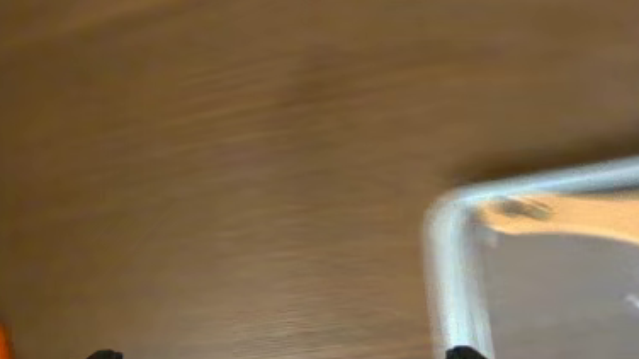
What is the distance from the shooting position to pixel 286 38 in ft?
1.116

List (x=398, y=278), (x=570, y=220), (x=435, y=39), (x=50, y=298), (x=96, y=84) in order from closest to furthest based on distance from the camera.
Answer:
(x=570, y=220) < (x=435, y=39) < (x=398, y=278) < (x=96, y=84) < (x=50, y=298)

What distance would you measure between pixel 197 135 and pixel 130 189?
6.6 centimetres

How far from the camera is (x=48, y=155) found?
0.393 meters

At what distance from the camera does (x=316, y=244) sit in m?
0.351

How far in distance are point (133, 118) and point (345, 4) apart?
16.2cm

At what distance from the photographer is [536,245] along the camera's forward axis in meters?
0.318

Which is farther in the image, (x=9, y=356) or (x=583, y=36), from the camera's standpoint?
(x=9, y=356)

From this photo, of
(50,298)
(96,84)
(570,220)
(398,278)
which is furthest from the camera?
(50,298)

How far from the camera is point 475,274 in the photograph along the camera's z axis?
12.90 inches

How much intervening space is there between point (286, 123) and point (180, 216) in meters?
0.099

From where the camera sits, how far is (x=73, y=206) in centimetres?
39.3

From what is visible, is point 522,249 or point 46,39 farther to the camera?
point 46,39

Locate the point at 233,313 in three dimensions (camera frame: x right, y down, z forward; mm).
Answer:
(-59, 91, 371)

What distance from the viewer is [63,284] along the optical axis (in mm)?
403

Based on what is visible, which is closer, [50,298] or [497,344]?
[497,344]

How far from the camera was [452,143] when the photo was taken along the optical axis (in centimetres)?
32.3

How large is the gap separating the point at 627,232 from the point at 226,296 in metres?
0.239

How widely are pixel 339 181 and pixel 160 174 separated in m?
0.124

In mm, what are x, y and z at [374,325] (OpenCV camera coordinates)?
(34, 91, 347)

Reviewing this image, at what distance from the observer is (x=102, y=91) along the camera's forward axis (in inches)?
14.78

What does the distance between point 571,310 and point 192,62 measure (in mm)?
273

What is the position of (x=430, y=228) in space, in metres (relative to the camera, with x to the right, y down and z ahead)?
(0.065, 0.029, 0.332)
